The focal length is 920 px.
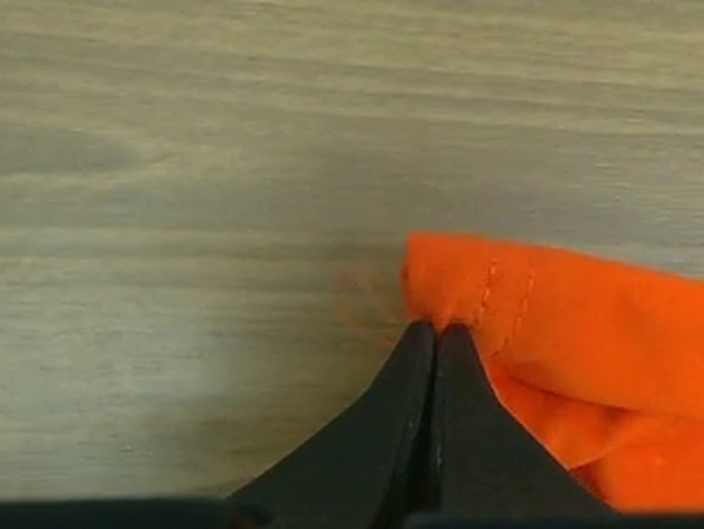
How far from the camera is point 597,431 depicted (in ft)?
0.58

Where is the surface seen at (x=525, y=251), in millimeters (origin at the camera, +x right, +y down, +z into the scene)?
(33, -2, 171)

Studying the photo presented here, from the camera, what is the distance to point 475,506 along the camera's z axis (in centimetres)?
7.7

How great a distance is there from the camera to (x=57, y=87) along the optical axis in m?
0.18

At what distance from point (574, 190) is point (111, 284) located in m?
0.09

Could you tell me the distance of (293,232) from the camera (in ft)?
0.60

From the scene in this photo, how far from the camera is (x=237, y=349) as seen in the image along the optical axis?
180 mm

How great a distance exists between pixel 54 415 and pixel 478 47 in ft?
0.35

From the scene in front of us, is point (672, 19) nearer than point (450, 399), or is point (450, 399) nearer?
point (450, 399)

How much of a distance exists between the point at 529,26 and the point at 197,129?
0.233 ft

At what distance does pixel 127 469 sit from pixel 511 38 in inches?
4.46

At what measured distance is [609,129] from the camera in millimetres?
188

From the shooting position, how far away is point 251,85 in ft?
0.60

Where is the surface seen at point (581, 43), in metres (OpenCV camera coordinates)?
(0.049, -0.047, 0.189)

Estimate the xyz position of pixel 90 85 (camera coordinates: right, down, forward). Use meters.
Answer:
(-0.049, -0.034, 0.181)

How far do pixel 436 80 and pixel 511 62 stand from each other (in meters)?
0.02

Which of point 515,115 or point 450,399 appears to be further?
point 515,115

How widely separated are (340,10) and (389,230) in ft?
0.15

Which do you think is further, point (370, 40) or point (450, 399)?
point (370, 40)

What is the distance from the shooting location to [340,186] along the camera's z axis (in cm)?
18.3

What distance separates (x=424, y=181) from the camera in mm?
185
